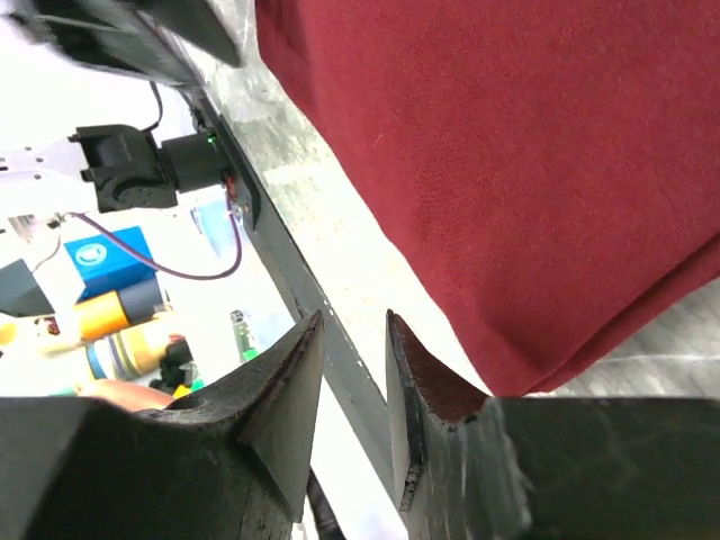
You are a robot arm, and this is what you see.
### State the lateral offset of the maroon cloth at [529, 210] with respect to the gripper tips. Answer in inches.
Approximately 2.4 inches to the right.

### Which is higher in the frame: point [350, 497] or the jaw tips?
The jaw tips are higher in the frame.

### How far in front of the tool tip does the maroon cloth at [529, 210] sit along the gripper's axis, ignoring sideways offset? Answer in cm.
It's 3.1 centimeters.

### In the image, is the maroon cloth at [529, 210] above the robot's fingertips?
Yes.

